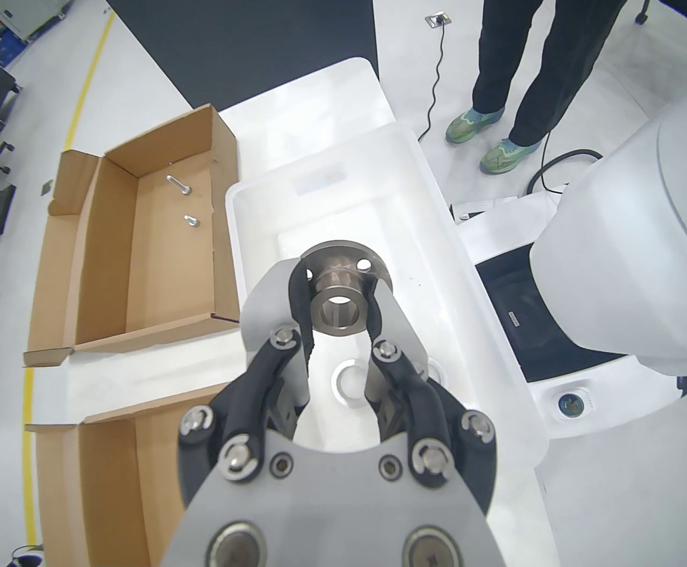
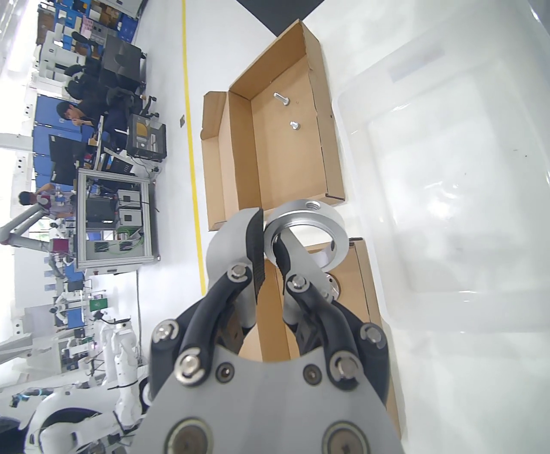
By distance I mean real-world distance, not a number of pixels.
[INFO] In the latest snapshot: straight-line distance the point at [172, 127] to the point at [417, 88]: 294 cm
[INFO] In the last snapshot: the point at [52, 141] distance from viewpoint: 209 cm
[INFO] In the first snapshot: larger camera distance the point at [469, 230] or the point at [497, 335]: the point at [469, 230]
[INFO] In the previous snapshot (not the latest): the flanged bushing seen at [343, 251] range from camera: 12 cm
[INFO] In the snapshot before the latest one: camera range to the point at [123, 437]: 31 cm
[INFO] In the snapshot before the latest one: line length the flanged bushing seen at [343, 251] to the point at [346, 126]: 34 cm
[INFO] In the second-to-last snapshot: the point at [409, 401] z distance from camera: 7 cm
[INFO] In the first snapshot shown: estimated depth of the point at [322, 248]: 12 cm
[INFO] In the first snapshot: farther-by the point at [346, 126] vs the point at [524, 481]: 16 cm
